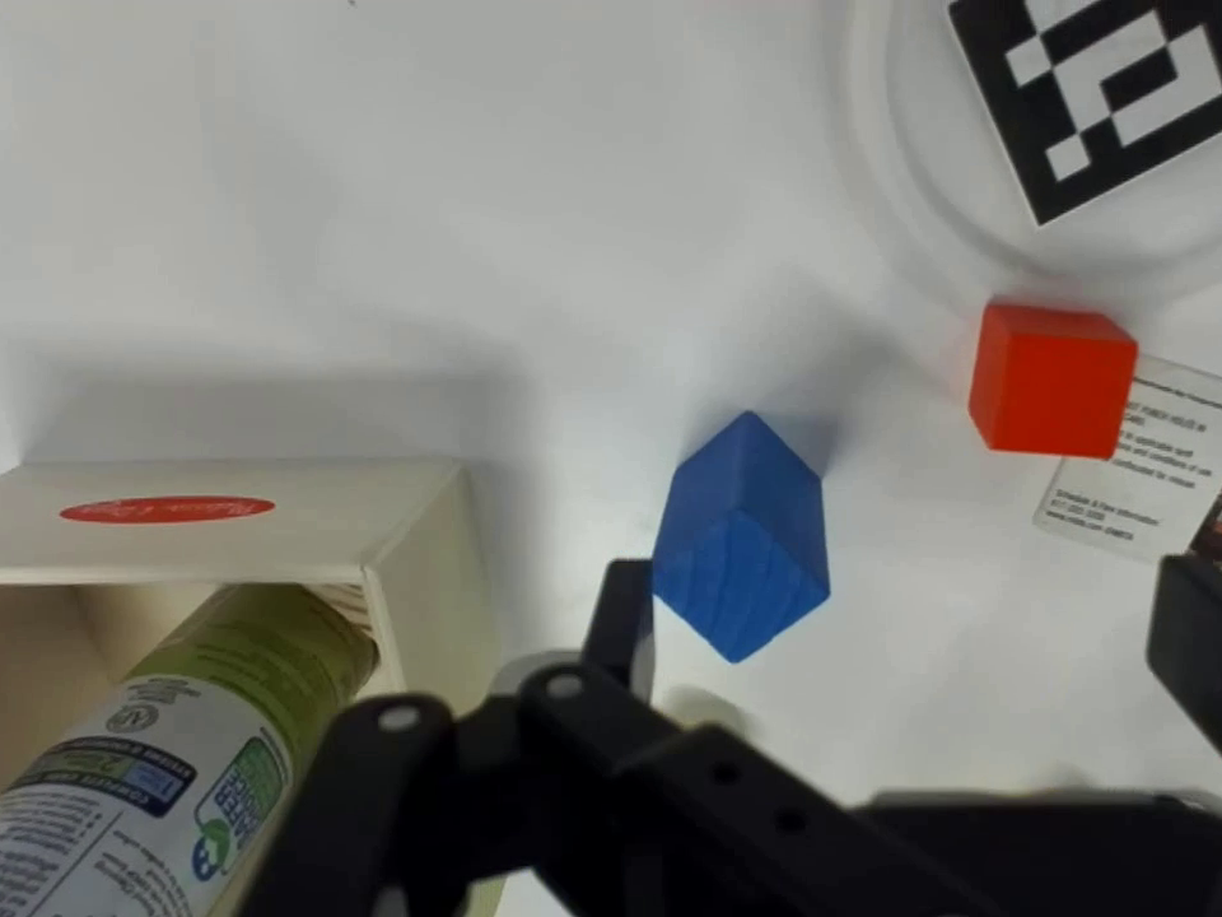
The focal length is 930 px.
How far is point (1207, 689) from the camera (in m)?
0.142
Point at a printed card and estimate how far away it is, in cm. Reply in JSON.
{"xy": [1151, 471], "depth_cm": 25.2}
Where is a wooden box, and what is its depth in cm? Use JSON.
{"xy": [203, 511], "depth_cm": 24.0}
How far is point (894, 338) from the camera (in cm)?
24.2
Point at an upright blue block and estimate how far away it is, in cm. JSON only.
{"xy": [737, 547], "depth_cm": 20.4}
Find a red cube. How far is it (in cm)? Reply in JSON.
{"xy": [1057, 383], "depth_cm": 21.3}
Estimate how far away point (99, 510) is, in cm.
24.3
